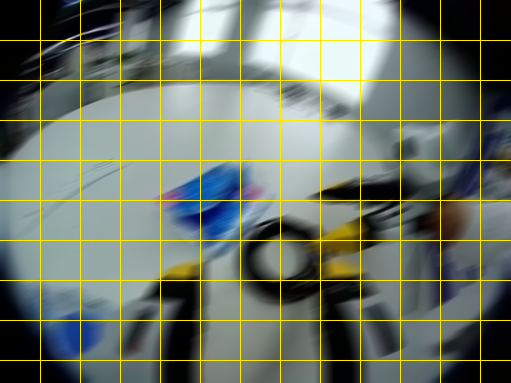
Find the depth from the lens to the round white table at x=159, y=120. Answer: Around 35.9cm
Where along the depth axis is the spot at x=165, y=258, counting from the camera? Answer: Around 15.3cm
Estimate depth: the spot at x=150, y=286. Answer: Around 12.4cm
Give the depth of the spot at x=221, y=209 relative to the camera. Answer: Around 21.6cm
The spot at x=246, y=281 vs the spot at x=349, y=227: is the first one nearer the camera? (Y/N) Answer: N
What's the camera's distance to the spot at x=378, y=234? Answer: Around 12.0cm
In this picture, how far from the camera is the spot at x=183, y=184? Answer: Around 23.0cm
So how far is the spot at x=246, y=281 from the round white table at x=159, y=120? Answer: Around 42.4cm
